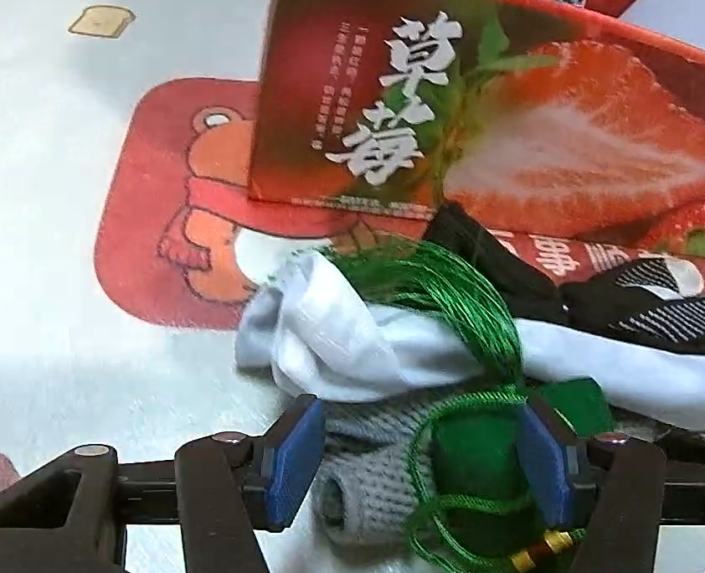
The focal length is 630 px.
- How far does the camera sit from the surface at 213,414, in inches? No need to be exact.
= 9
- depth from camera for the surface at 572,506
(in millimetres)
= 95
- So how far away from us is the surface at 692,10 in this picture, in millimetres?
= 374
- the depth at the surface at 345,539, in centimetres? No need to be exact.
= 19
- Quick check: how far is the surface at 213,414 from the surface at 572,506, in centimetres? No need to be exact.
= 16
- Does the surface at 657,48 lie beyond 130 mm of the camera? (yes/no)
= Yes
